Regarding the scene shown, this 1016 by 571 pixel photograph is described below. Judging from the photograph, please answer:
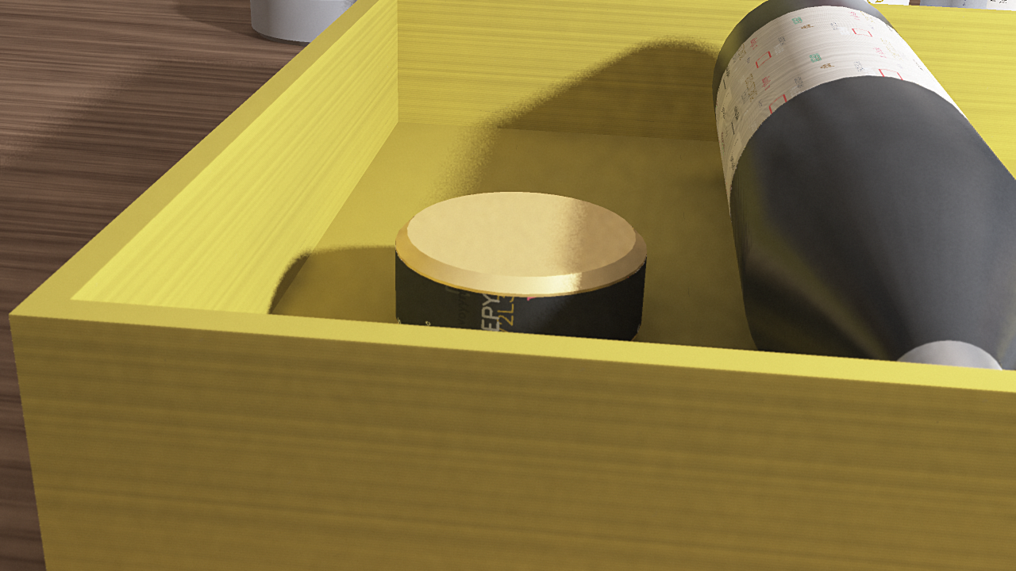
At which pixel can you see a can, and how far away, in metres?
(521, 267), 0.392 metres

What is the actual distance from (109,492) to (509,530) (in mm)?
91

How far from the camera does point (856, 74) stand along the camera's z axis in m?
0.42

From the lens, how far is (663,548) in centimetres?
27.3

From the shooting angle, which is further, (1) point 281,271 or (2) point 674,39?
(2) point 674,39

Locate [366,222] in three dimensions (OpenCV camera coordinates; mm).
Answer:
(-59, -26, 518)

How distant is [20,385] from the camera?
27.4 cm

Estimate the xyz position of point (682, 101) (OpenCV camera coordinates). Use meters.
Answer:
(0.088, -0.093, 0.629)

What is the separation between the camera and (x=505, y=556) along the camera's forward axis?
0.912ft

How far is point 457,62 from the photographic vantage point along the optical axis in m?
0.63

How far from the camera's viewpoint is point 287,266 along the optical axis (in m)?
0.45

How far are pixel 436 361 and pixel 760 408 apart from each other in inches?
2.65

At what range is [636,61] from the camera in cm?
62.3

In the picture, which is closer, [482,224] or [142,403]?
[142,403]

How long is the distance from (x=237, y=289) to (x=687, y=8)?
1.012ft

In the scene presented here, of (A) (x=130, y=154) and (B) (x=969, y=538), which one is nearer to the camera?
(B) (x=969, y=538)

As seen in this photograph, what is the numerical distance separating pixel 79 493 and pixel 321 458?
0.06 m

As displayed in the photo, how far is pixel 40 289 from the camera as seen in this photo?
279 millimetres
